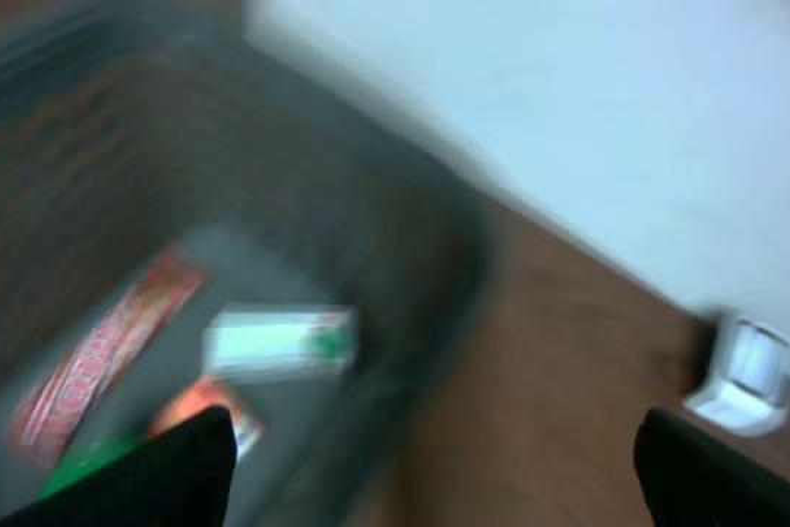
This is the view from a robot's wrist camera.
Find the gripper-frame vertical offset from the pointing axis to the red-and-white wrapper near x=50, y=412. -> 202 mm down
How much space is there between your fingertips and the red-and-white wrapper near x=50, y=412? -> 427 mm
